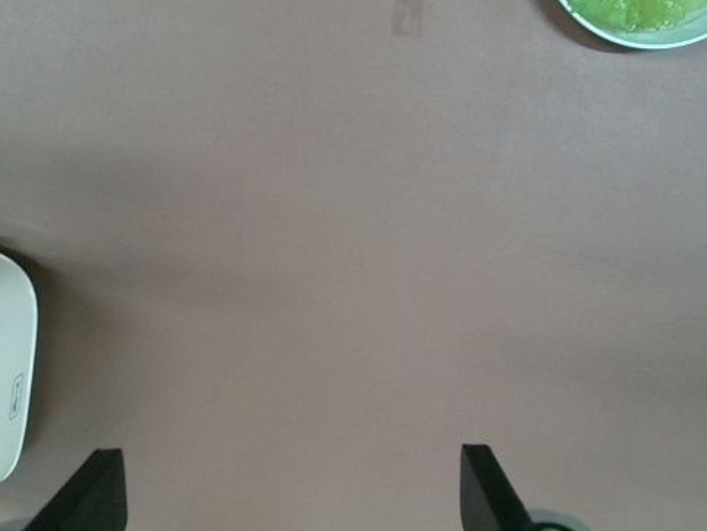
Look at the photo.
Between the point at x=173, y=478 and the point at x=613, y=55, the lens is nearest to the point at x=613, y=55.
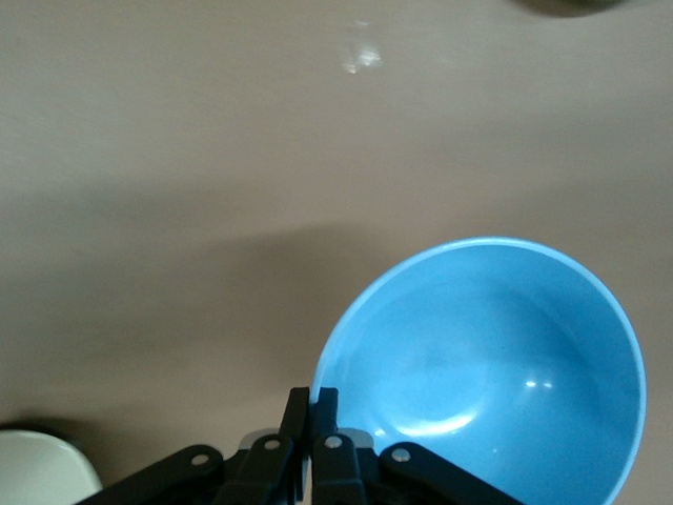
Between the point at x=56, y=311 and the point at x=448, y=450, the lens is nearest to the point at x=448, y=450.
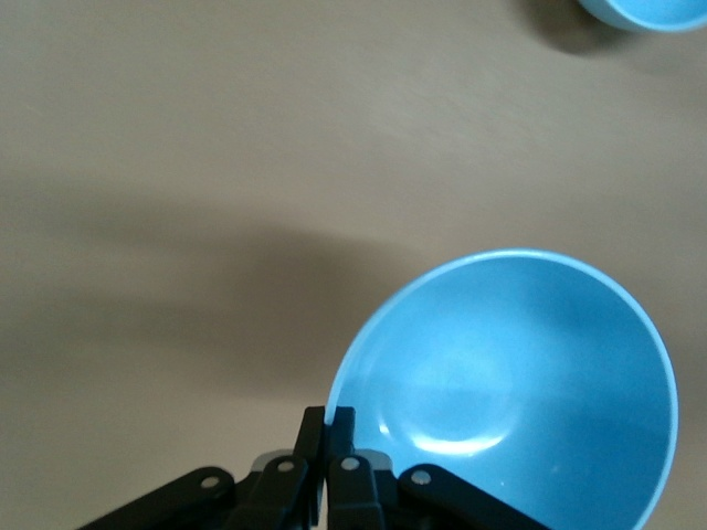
Between the point at x=27, y=162 and the point at x=217, y=456, the lens is nearest to the point at x=27, y=162.
